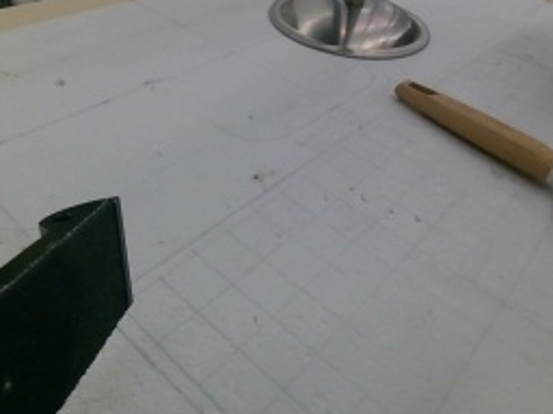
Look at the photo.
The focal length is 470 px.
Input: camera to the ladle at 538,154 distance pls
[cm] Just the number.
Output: 27.1
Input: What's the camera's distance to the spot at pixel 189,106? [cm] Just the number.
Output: 30.7
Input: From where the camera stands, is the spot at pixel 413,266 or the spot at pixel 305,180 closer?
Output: spot at pixel 413,266
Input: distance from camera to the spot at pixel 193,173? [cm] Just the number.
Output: 25.8
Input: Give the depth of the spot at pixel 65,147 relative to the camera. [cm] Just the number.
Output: 26.5
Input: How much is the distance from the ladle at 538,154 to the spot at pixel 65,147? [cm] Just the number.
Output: 27.4
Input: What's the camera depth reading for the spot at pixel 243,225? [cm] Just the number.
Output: 23.3
